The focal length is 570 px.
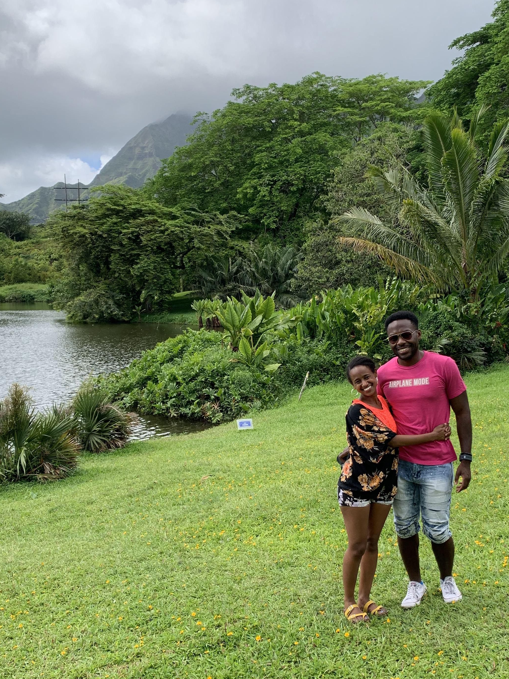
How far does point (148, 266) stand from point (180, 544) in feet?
110

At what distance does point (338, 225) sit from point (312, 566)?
16932 mm

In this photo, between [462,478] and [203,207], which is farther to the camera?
[203,207]

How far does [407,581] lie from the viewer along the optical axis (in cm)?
427

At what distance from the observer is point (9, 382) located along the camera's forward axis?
18.9m

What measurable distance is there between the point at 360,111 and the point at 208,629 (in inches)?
1556

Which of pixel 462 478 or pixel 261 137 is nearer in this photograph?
pixel 462 478

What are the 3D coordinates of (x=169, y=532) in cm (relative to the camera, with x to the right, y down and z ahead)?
(-92, 209, 614)

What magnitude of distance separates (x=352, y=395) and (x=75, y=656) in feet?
33.5

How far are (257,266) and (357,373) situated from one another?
32.5 m

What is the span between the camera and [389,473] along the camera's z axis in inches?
138

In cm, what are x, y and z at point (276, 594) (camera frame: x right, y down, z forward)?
(17, 201, 437)

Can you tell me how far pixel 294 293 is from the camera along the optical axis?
33004 mm

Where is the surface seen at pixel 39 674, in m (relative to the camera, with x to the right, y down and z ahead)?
(-1.40, 2.17, 3.65)

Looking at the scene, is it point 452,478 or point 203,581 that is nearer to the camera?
point 452,478

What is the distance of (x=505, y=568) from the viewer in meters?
4.32

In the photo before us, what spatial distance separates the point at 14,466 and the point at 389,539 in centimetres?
642

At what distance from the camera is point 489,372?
46.6 feet

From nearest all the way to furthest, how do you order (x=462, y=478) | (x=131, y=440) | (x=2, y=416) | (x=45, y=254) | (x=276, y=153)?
(x=462, y=478)
(x=2, y=416)
(x=131, y=440)
(x=276, y=153)
(x=45, y=254)

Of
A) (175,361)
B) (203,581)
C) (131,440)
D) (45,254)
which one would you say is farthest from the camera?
(45,254)

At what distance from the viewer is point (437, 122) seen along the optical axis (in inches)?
534

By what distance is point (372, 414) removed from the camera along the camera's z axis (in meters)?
3.47

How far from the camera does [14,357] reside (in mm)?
24080
